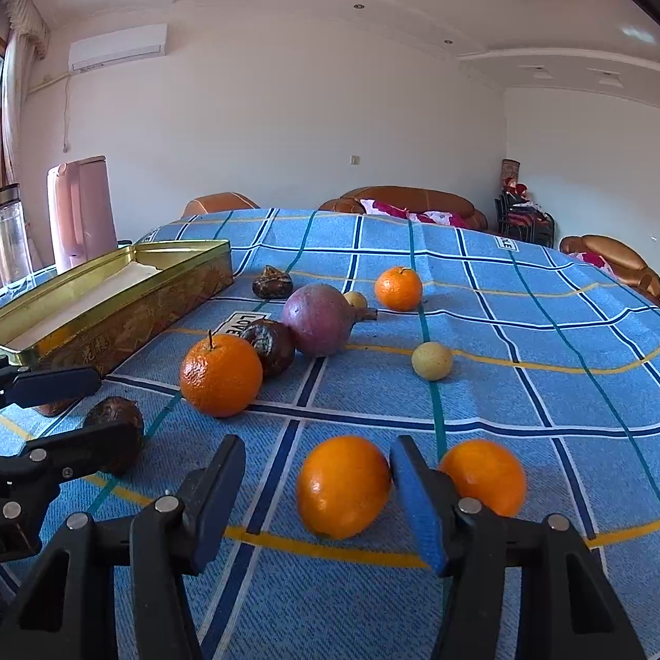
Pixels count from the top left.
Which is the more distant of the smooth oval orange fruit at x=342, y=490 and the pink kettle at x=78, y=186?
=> the pink kettle
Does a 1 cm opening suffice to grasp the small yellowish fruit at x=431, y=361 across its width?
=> no
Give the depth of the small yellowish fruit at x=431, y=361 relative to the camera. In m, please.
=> 0.197 m
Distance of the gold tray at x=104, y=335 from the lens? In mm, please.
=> 204 mm
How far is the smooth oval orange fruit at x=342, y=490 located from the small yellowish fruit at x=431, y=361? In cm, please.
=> 12.5 cm
